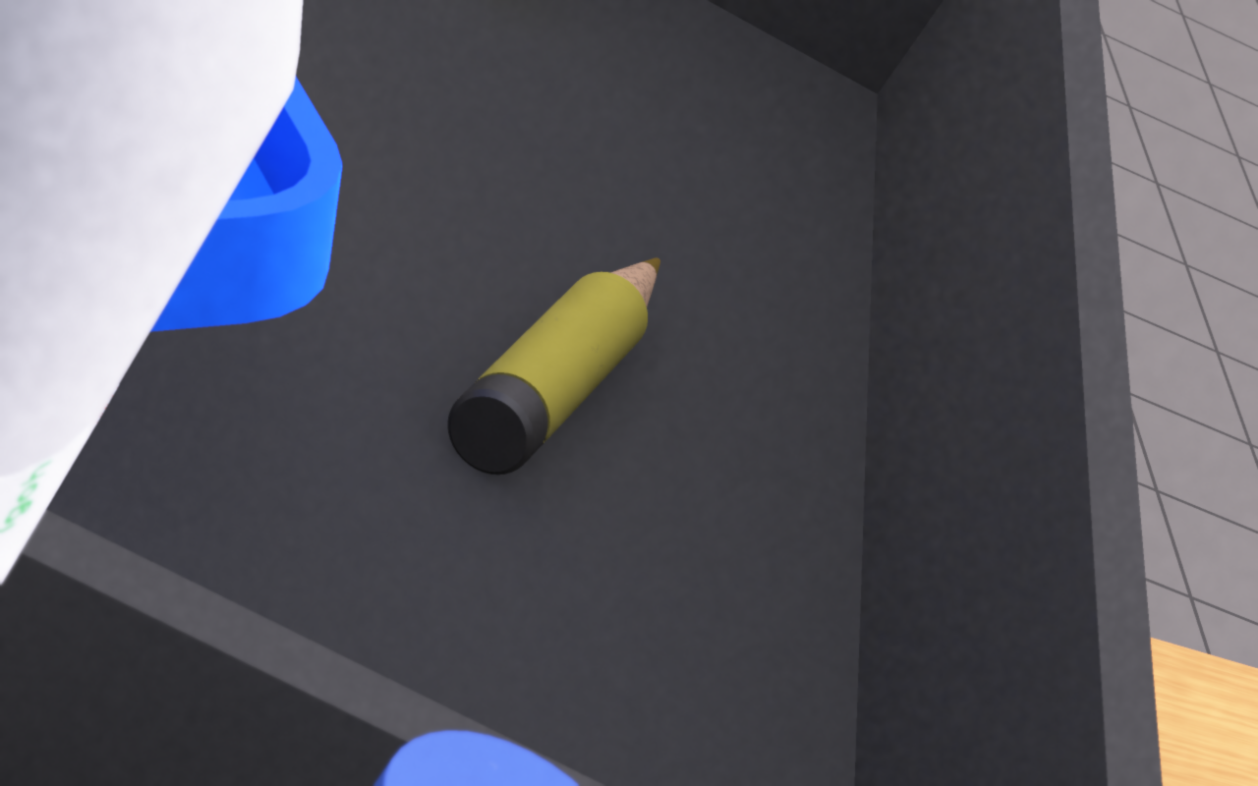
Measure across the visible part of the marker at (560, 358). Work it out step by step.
True size ~ 1.6 cm
Opposite edges: (529, 329), (593, 389)
Size in pixels = sqrt((593 - 529)**2 + (389 - 329)**2) = 88 px
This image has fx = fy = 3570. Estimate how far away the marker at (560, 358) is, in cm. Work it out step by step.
Depth = focal length * true size / size in pixels = 3570 * 1.6 / 88 = 64.9 cm
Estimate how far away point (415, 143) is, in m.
0.695
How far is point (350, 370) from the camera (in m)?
0.625
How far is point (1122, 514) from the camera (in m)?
0.574
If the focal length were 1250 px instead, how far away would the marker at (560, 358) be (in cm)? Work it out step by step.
Depth = focal length * true size / size in pixels = 1250 * 1.6 / 88 = 22.7 cm
